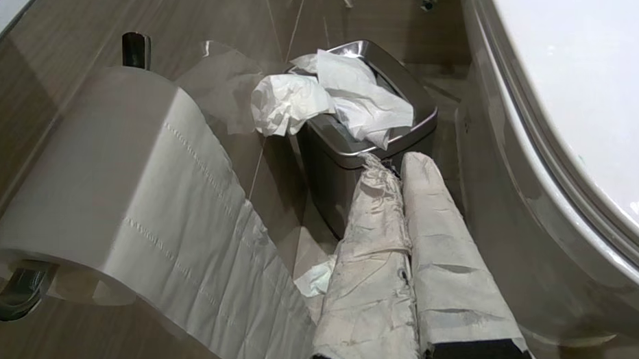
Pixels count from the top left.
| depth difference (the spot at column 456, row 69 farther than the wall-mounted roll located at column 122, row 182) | 92.7 cm |
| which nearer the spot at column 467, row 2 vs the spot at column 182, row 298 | the spot at column 182, row 298 |
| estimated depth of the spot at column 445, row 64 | 113.5 cm |
